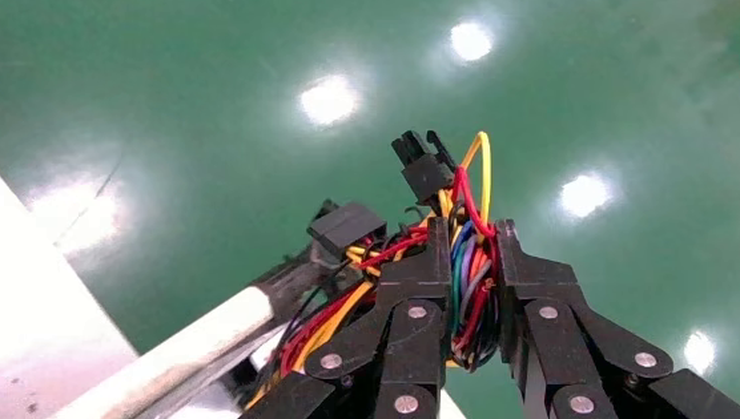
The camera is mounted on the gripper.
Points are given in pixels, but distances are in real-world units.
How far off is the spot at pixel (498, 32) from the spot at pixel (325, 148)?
roughly 1.03 m
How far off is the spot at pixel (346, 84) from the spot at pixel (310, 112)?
roughly 0.18 m
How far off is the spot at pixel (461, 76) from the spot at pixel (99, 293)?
roughly 1.36 m
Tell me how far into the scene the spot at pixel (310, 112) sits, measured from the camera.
roughly 1.68 m
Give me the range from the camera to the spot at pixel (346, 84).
roughly 1.79 m
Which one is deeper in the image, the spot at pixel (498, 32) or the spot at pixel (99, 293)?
the spot at pixel (498, 32)
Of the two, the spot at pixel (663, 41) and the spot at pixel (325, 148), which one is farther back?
the spot at pixel (663, 41)
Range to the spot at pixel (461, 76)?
roughly 2.06 m
